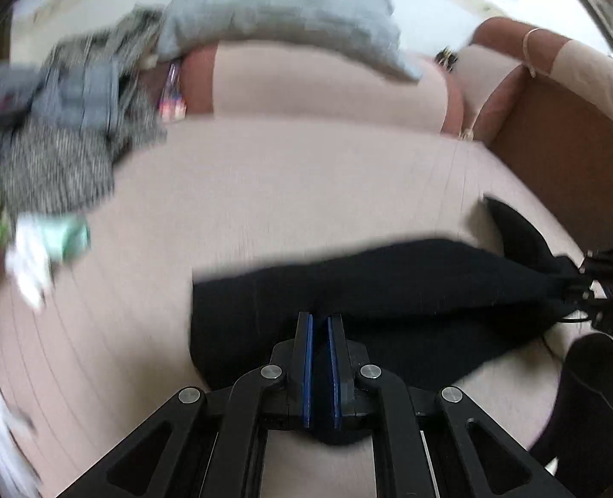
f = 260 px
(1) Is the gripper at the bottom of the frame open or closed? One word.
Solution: Closed
(2) What's the depth of the black pants at <385, 287> in this frame in inches? Digits only.
Solution: 7.3
(3) camera to the pale pink bed at <278, 184> distance pls
Answer in inches. Digits only.
Solution: 13.4
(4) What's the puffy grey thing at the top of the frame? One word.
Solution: Pillow
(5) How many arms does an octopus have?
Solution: An octopus has eight arms.
(6) For the spot at <476, 222> and the spot at <242, 103>, which is farther from the camera?
Solution: spot at <242, 103>
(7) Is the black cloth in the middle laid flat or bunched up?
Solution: It's bunched up, with folds and loose parts.
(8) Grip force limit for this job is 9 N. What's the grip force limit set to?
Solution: The grip force limit is 9 N.
(9) 1 in — is the spot at <180, 438> closer than that to the camera?
Solution: no
